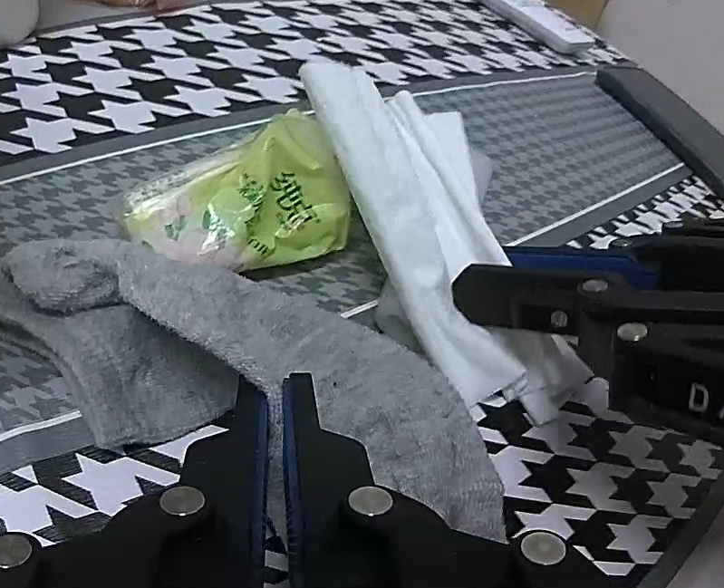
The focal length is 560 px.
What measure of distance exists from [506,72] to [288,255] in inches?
9.06

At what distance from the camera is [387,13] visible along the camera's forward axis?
1.136 ft

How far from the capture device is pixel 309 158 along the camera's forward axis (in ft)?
0.554

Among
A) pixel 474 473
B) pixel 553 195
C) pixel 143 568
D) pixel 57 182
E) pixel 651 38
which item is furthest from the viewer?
pixel 651 38

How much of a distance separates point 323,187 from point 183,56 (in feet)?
0.453

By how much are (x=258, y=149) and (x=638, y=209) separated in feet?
0.666

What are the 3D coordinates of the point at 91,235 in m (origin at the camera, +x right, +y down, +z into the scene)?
(-0.089, -0.019, 0.169)

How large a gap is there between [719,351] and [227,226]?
0.130m

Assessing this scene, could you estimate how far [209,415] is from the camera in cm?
13.9

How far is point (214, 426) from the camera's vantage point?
0.140 m

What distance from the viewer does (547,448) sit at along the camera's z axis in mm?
161

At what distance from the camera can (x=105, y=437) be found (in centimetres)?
12.6

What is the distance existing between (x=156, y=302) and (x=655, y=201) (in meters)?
0.262

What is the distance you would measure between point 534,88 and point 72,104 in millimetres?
265

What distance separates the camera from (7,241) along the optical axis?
0.514ft

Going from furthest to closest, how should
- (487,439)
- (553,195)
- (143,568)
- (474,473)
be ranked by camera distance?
(553,195) > (487,439) > (474,473) > (143,568)

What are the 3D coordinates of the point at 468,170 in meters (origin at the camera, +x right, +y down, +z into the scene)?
(0.039, -0.043, 0.195)

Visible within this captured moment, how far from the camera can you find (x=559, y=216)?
239 millimetres

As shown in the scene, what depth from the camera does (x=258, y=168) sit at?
6.33 inches

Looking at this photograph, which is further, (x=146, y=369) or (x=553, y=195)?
(x=553, y=195)

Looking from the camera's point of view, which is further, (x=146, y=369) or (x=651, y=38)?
(x=651, y=38)

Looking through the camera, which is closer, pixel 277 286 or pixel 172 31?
pixel 277 286

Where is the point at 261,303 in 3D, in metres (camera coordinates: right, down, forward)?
(-0.026, 0.003, 0.145)
